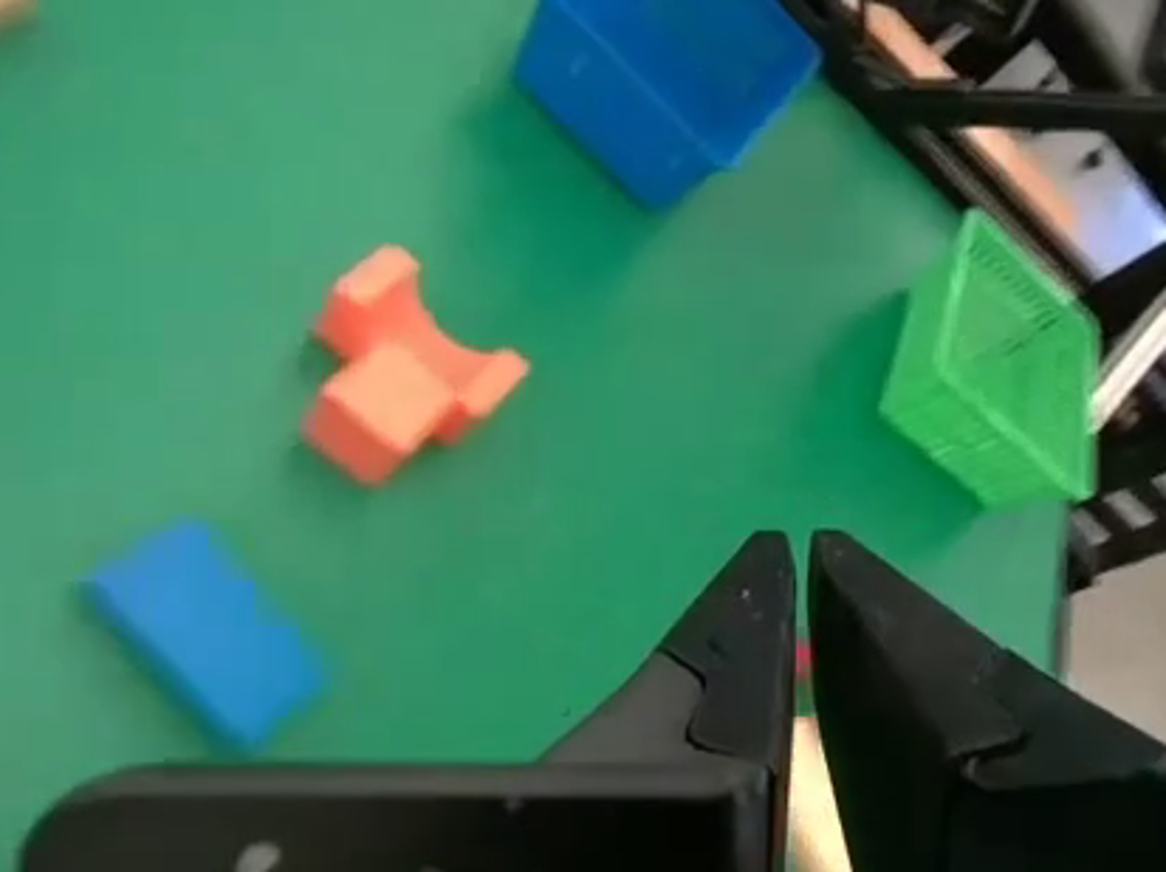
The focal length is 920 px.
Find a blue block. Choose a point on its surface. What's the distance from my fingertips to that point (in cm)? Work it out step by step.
Where the fingertips would meet: pixel (798, 580), depth ≈ 11.0 cm
Blue block: pixel (182, 605), depth ≈ 22.7 cm
Forward = object depth - fingertip depth = 22.7 - 11.0 = 11.7 cm
Right of the fingertips ≈ -14.3 cm
Down from the fingertips ≈ 2.7 cm
Distance = sqrt(forward^2 + right^2 + down^2) = sqrt(11.7^2 + (-14.3)^2 + 2.7^2) = 18.7 cm
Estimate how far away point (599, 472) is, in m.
0.353
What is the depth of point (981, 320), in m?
0.547
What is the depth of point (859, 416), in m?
0.472
